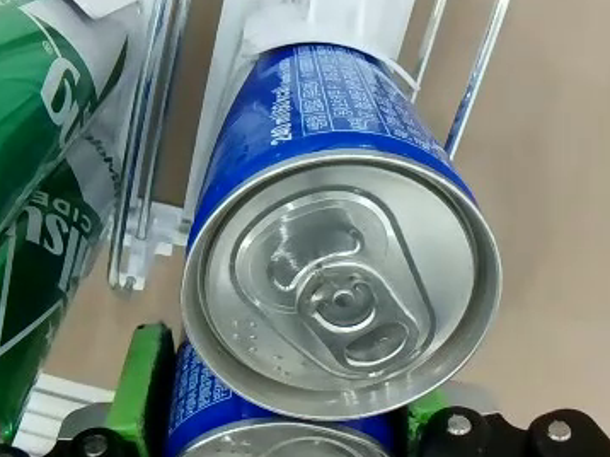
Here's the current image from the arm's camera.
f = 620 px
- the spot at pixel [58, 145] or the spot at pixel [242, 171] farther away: The spot at pixel [58, 145].
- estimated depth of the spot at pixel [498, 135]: 236 mm.
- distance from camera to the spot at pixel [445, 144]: 235 mm.
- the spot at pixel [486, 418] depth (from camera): 104 mm.
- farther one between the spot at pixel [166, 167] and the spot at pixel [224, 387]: The spot at pixel [166, 167].
